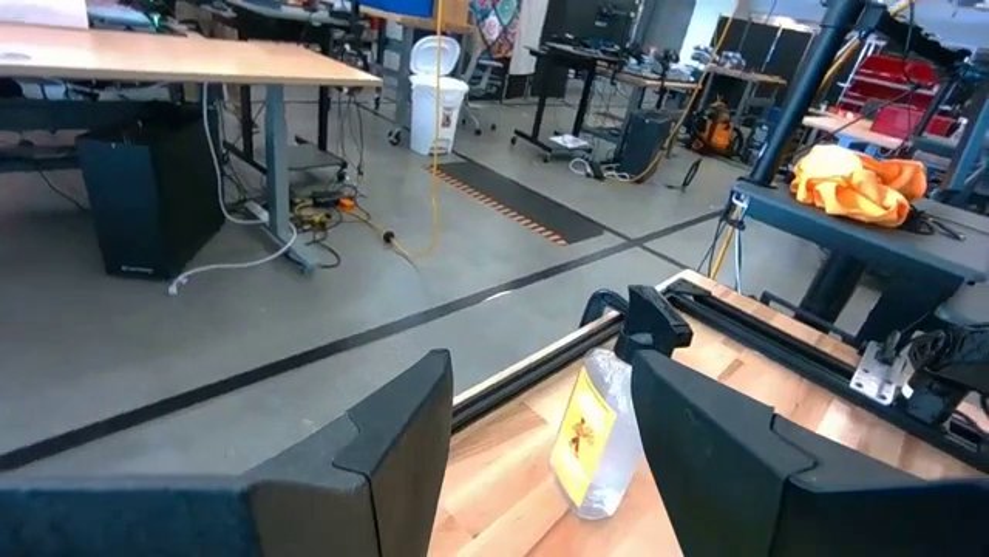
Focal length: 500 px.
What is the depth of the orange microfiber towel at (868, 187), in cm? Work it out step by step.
Real size: about 25.7 cm
Edges: (797, 173), (919, 197)
Apparent size = sqrt((919 - 797)^2 + (197 - 173)^2) = 124 px
Distance from the camera = focal length * real size / apparent size = 500 * 25.7 / 124 = 103.6 cm
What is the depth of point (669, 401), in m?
0.086
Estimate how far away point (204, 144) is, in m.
2.181
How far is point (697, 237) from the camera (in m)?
3.712
